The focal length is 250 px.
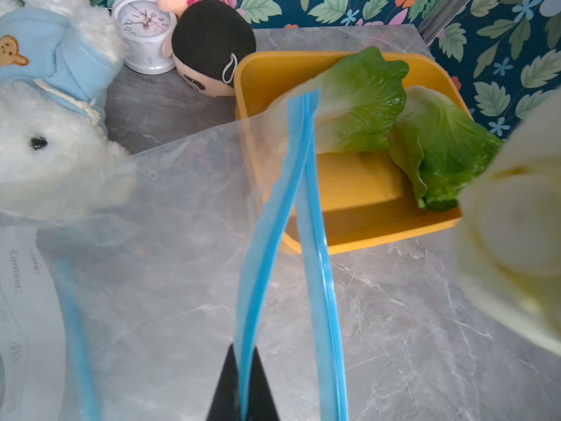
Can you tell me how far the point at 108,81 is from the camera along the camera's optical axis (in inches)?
8.48

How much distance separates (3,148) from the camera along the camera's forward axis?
16.6 cm

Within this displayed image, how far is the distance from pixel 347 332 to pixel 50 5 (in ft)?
1.493

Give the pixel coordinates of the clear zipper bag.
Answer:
(134, 258)

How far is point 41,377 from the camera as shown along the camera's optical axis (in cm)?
19.7

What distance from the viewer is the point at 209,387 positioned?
24.6 centimetres

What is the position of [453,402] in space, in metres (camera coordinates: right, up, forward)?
(0.212, -0.223, 0.339)

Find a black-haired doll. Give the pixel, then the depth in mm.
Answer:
(210,38), 282 mm

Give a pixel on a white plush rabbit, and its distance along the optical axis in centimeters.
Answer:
(28, 115), 17.5 centimeters

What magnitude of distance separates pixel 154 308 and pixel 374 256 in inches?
11.45

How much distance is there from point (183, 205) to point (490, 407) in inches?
18.06

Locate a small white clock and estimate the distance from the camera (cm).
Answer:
[144,31], 29.4 cm

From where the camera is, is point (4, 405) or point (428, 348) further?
point (428, 348)

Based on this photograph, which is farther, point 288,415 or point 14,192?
point 288,415

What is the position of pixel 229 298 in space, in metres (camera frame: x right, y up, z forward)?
(-0.060, -0.094, 0.279)

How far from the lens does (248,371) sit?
0.074 m

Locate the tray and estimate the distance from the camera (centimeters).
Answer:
[357, 190], 38.8 centimeters

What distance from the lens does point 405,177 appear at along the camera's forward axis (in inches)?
16.82

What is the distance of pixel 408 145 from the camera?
1.221 feet

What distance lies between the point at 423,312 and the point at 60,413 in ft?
1.395

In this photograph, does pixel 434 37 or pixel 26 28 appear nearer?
pixel 26 28

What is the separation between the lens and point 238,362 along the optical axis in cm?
7.9
